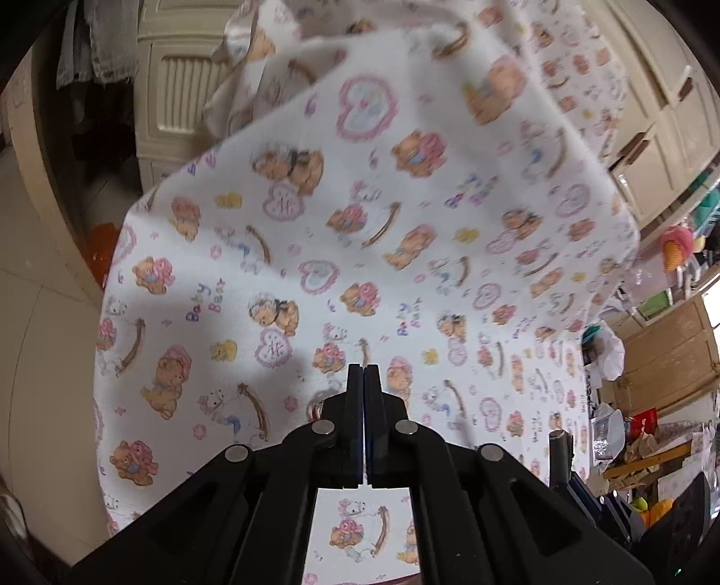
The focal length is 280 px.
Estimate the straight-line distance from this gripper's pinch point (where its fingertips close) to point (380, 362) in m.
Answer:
0.084

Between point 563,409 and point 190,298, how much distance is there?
448 millimetres

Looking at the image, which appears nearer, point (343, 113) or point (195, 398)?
point (343, 113)

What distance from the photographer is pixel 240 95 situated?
0.142 meters

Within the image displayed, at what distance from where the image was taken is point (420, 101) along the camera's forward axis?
0.357 feet

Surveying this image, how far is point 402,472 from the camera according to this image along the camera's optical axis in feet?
0.210

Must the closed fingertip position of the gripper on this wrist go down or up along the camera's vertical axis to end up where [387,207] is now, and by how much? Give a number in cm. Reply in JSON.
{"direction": "up", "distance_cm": 9.2}

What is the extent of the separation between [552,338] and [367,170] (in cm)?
35.2

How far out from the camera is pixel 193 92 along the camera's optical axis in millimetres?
279

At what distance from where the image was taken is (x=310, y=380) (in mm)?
183

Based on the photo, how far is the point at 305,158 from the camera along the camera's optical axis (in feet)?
0.408

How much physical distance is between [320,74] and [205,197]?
0.319 ft

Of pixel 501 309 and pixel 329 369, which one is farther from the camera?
pixel 501 309

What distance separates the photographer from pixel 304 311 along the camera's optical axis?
207mm

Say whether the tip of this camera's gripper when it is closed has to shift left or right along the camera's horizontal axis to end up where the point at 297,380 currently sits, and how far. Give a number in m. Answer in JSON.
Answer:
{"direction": "left", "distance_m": 0.041}

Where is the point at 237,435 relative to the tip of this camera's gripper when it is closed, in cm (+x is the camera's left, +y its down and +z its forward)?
(7.5, 4.9, 1.4)

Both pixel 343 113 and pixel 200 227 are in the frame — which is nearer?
pixel 343 113

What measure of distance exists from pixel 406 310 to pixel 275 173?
0.530ft

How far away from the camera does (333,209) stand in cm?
15.8

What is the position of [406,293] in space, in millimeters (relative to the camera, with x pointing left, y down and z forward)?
(-42, -6, 241)

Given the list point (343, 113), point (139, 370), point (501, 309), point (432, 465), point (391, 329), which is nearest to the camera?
point (432, 465)

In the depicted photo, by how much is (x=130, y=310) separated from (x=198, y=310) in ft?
0.171

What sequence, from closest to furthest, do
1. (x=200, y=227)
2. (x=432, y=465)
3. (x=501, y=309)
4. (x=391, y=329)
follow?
(x=432, y=465), (x=200, y=227), (x=391, y=329), (x=501, y=309)

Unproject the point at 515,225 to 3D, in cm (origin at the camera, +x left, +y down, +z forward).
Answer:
(-11.8, -5.6, 17.9)

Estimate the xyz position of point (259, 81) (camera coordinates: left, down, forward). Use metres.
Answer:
(0.065, -0.143, 0.131)

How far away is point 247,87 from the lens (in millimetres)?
136

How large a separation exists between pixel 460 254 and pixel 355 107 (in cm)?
14.4
